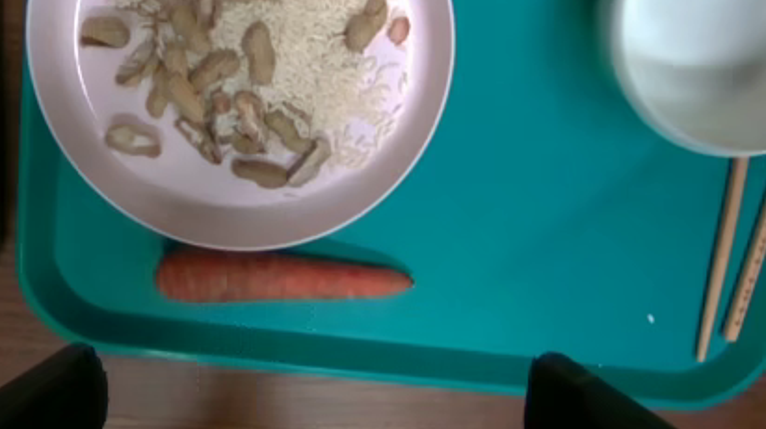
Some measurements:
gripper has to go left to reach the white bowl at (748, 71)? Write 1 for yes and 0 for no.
0
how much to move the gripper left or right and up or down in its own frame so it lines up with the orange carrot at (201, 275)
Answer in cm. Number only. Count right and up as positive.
[-5.5, -10.2]
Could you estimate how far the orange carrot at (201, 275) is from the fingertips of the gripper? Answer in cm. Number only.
20.0
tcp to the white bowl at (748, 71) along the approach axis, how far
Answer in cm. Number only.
20.3
